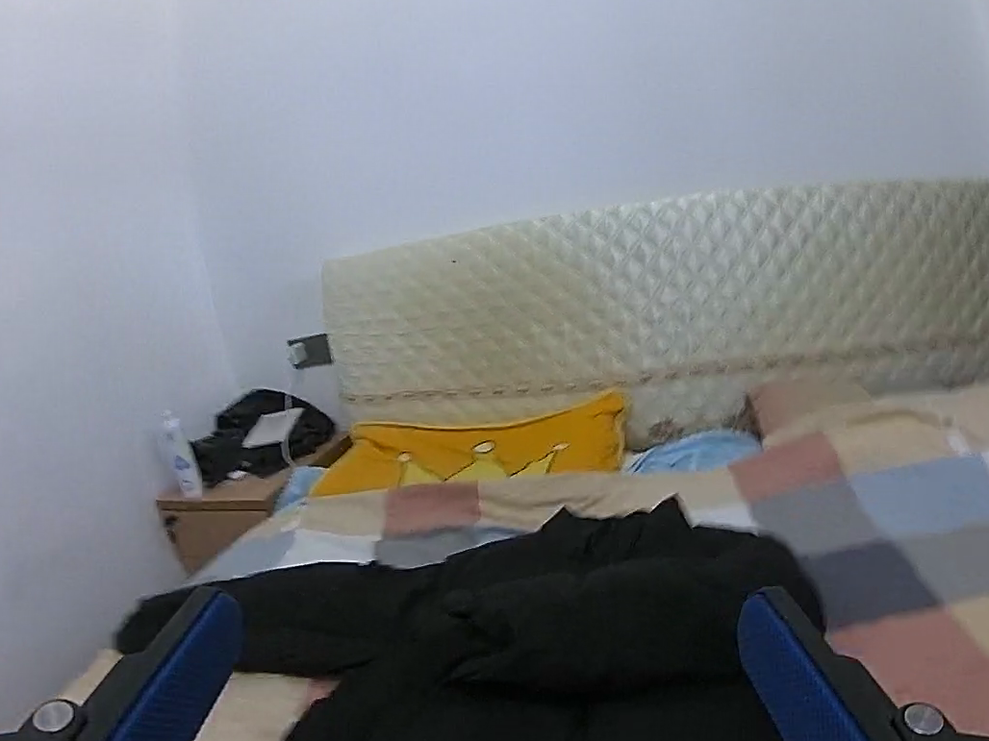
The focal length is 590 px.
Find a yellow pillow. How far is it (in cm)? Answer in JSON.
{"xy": [577, 439], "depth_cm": 112.2}
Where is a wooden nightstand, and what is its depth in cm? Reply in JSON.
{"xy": [203, 526], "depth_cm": 135.8}
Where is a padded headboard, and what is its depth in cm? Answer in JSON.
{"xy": [689, 300], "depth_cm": 116.7}
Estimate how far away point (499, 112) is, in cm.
123.9
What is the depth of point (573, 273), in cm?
122.6
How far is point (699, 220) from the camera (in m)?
1.119
